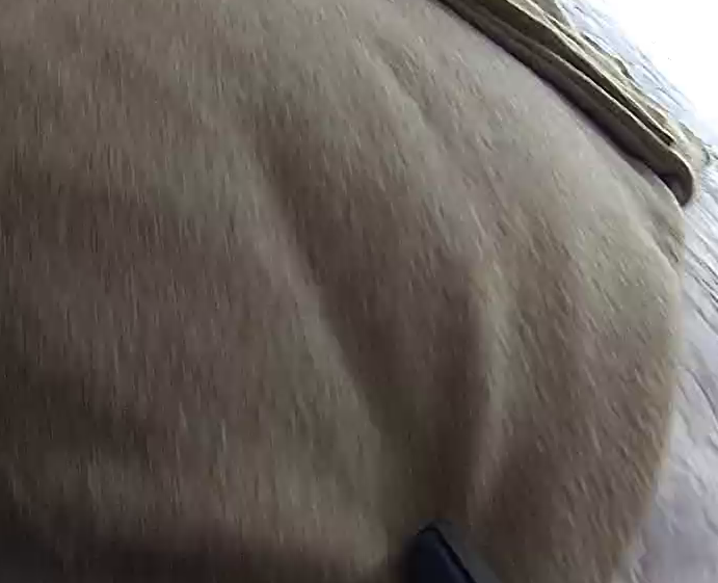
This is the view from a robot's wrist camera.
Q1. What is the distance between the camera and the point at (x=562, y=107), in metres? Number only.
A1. 0.266

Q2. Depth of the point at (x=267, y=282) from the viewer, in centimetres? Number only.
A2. 11.4

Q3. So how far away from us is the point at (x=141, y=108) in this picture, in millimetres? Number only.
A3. 118

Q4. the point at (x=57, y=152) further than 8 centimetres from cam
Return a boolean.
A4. True

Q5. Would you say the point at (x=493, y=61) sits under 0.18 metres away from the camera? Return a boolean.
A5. False

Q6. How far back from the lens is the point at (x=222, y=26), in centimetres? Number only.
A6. 14.8

